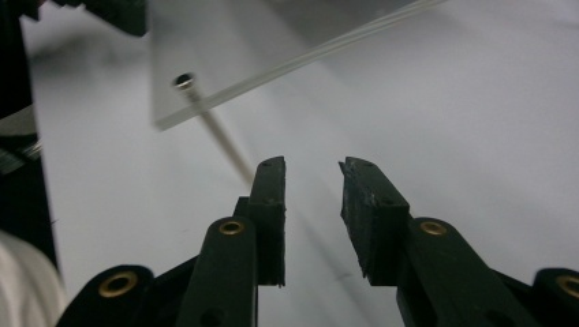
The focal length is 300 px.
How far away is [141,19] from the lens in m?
0.213

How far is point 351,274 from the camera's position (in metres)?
0.134

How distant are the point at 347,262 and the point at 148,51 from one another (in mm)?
238

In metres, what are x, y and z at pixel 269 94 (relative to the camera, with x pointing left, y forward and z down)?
(0.013, 0.201, -0.046)

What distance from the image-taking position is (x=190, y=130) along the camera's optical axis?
199mm

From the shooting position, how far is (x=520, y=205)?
0.136 metres

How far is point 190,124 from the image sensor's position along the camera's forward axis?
202 mm

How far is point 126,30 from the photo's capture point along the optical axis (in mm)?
215

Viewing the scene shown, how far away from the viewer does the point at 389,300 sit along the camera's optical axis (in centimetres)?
11.5

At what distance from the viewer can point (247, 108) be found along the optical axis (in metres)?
0.198

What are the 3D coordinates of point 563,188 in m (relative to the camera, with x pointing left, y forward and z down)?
(-0.126, 0.135, 0.012)

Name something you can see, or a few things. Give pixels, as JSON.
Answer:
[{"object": "corner screw", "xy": [183, 81]}]
